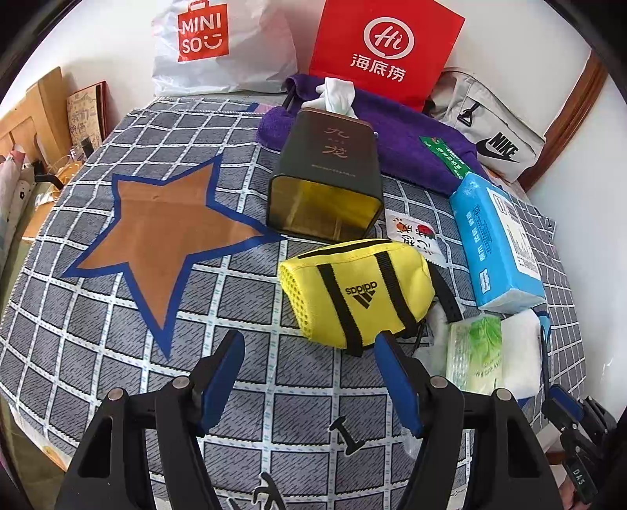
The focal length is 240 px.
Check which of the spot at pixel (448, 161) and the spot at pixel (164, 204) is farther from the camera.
the spot at pixel (448, 161)
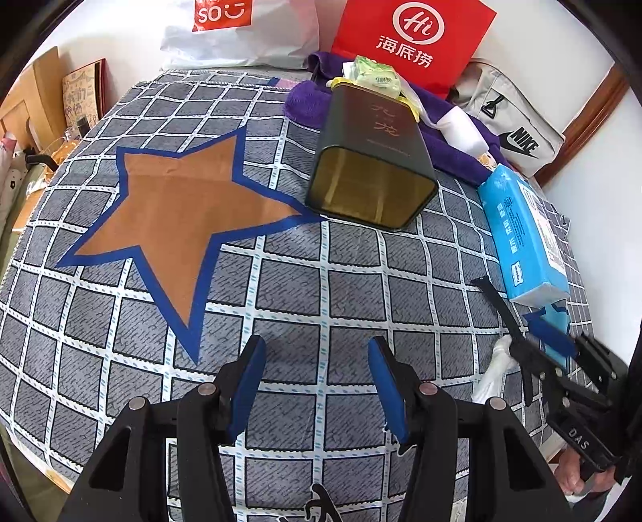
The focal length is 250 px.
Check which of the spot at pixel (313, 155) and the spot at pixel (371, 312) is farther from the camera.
the spot at pixel (313, 155)
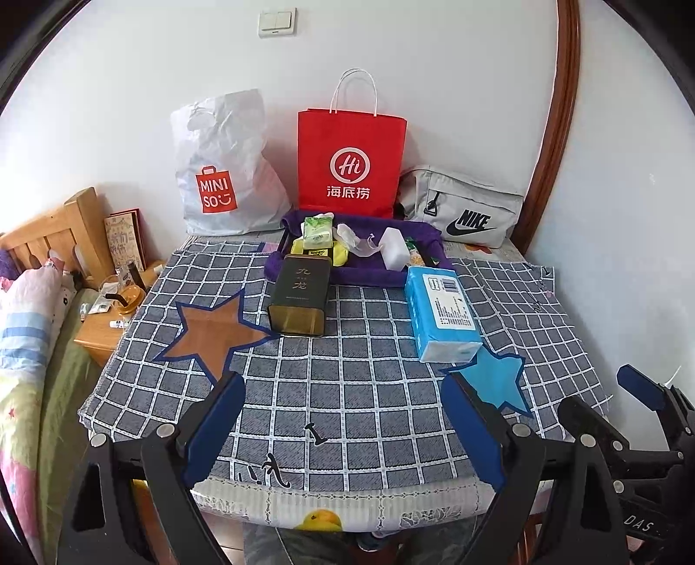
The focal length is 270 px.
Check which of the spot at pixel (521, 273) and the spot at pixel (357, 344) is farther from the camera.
the spot at pixel (521, 273)
